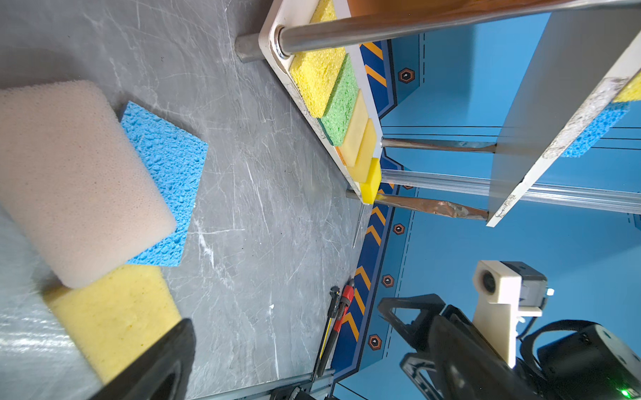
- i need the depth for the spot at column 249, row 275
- 363 mm
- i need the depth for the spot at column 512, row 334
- 223 mm
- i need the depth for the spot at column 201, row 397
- 316 mm
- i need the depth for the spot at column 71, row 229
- 141 mm
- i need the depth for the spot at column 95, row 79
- 175 mm
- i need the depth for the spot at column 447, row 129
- 765 mm
